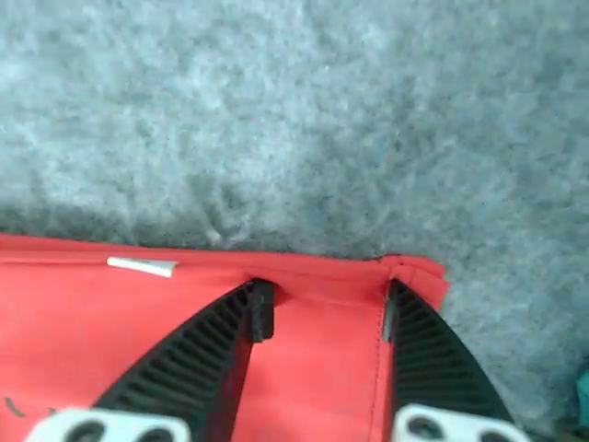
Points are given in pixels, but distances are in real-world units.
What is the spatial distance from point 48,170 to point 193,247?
43 mm

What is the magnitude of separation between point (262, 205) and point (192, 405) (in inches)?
2.04

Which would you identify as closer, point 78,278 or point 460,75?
point 460,75

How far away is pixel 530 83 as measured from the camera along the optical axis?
95 mm

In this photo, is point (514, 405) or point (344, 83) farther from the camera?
point (514, 405)

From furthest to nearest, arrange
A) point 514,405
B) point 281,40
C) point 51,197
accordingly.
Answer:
1. point 514,405
2. point 51,197
3. point 281,40

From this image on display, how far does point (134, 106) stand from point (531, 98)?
0.093m

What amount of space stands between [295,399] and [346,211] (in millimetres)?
68

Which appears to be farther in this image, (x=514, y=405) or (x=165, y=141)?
(x=514, y=405)

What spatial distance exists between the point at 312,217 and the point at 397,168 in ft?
0.084

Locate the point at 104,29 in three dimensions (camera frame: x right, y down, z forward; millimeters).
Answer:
(-42, -42, 94)

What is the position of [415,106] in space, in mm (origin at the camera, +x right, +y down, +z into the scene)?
(29, -26, 98)

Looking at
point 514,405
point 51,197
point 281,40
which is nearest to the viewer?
point 281,40

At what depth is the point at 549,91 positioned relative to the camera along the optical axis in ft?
0.314

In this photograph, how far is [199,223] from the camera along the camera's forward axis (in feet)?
0.382

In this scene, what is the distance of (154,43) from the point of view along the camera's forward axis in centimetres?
9.5

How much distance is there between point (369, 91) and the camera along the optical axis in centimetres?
9.7

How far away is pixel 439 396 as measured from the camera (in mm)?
83

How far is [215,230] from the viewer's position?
117 mm

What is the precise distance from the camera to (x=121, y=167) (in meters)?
0.109

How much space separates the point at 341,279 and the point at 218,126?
5.3cm

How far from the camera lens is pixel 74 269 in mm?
119

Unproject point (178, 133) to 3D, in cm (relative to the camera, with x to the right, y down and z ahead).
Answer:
(-2.8, -2.1, 10.4)
